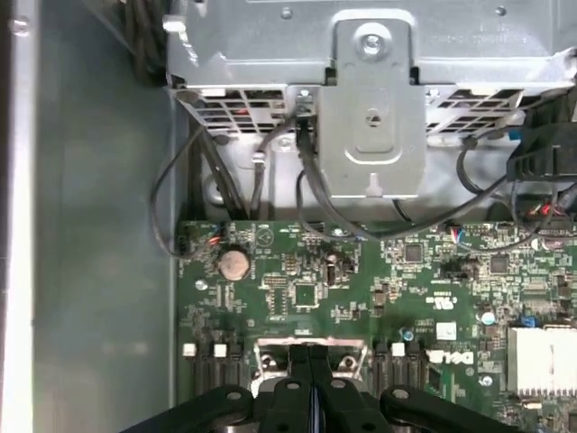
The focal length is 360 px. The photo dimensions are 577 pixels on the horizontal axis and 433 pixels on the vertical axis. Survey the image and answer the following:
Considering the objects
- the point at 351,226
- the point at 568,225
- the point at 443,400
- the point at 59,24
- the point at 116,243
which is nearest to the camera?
the point at 443,400

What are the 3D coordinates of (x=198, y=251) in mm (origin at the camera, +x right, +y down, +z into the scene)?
(-58, 20, 237)

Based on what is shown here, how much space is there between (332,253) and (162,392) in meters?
0.14

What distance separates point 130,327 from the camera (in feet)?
0.61

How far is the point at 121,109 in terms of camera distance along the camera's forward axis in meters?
0.17

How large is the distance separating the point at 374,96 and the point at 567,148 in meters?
0.10

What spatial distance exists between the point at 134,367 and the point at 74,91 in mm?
139

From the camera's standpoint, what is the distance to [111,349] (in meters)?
0.17

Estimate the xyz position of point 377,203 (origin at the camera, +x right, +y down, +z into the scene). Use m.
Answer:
(0.066, -0.012, 0.259)

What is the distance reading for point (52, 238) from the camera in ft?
0.41

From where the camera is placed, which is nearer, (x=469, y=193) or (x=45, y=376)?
(x=45, y=376)

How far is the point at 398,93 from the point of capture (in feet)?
0.54

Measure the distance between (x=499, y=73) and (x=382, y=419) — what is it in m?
0.16

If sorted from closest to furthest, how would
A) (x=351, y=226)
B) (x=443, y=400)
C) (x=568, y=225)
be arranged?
(x=443, y=400) < (x=351, y=226) < (x=568, y=225)

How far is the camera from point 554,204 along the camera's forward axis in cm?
23.0

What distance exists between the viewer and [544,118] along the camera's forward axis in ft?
0.60

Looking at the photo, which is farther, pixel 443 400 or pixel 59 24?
pixel 59 24

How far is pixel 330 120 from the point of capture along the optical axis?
16.7 centimetres

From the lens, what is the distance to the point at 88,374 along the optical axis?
148mm

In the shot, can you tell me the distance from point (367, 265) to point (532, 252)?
4.45 inches

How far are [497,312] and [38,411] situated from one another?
0.844ft

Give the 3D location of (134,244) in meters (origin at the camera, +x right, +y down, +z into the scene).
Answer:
(-0.081, 0.013, 0.191)

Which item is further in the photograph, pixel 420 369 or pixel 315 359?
pixel 420 369
